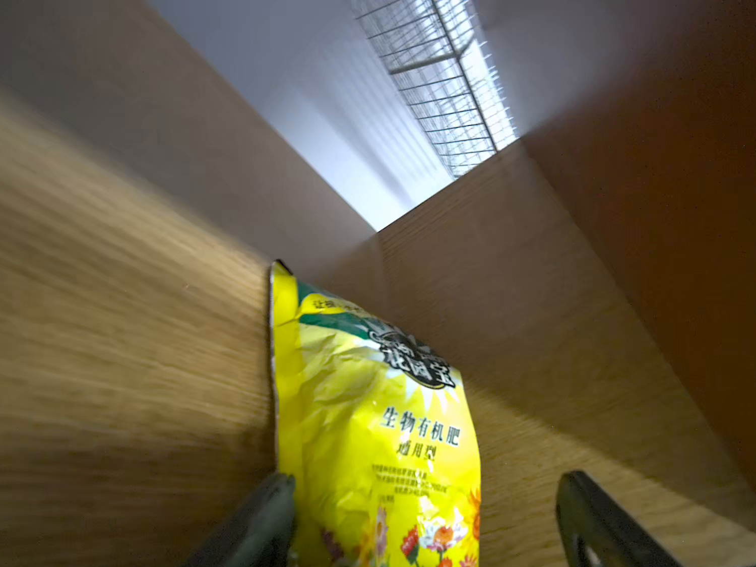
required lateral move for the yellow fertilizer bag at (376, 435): left
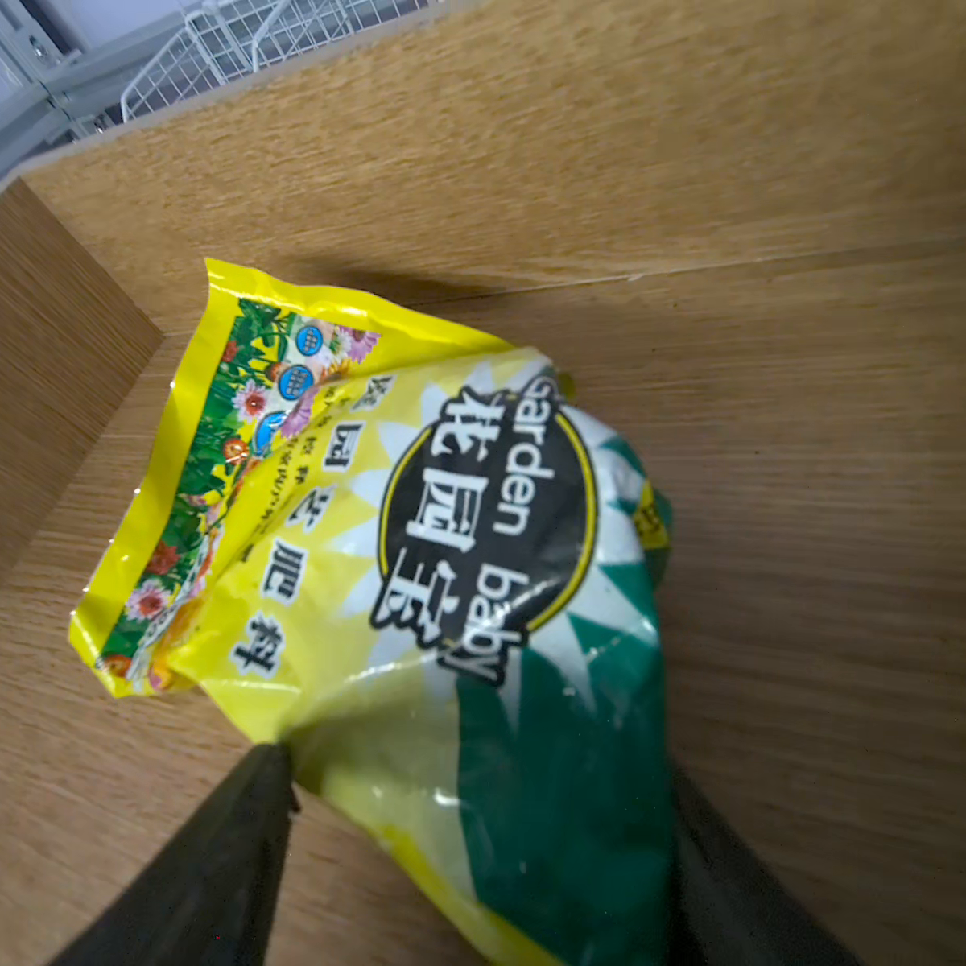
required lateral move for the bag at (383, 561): left
